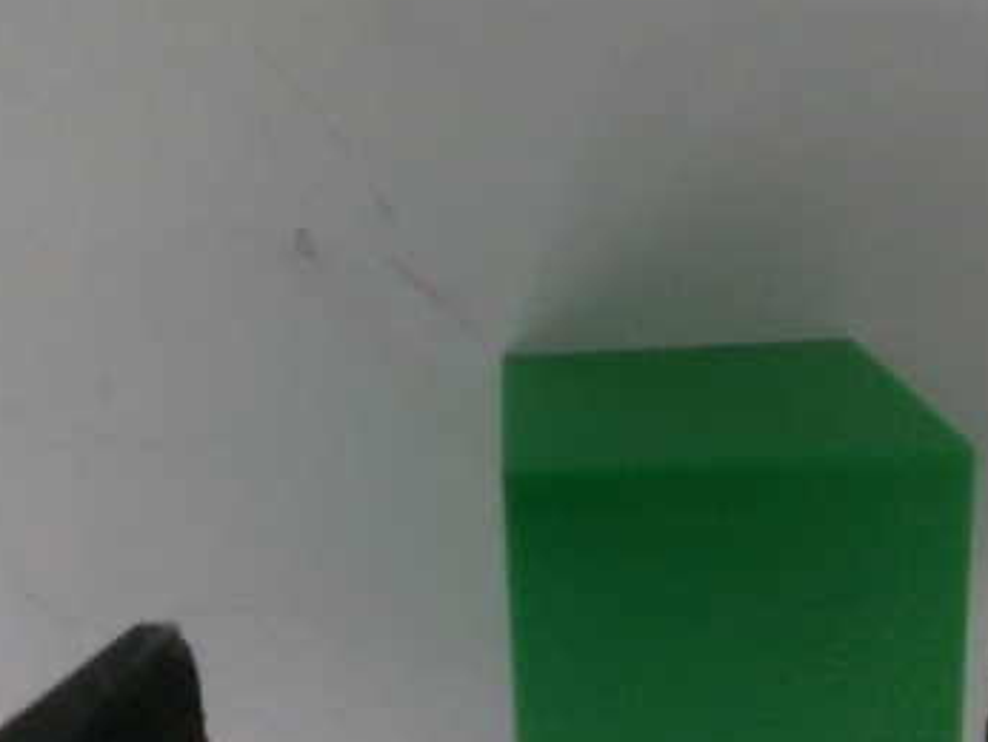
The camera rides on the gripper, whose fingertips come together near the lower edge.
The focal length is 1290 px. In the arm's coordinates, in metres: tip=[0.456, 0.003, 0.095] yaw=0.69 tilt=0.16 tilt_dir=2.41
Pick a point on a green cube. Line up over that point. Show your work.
Green cube: at (695, 532)
Spot straight below the gripper: (594, 614)
Error right in the image ≈ 0.010 m
Error up in the image ≈ 0.010 m
Image right, in the arm's axes = (cos(yaw), sin(yaw)) = (cos(0.69), sin(0.69)) = (0.771, 0.637)
Image up, in the arm's axes = (-sin(yaw), cos(yaw)) = (-0.637, 0.771)
Move = error right × image right + error up × image up = 0.010 × (0.771, 0.637) + 0.010 × (-0.637, 0.771) = (0.001, 0.014) m
Goal = tip + move = (0.456, 0.003) + (0.001, 0.014) = (0.457, 0.017) m
Length of the move = √(0.001² + 0.014²) = 0.014 m
Lined up before the move (within 0.02 m)? 0.014 < 0.02, so yes
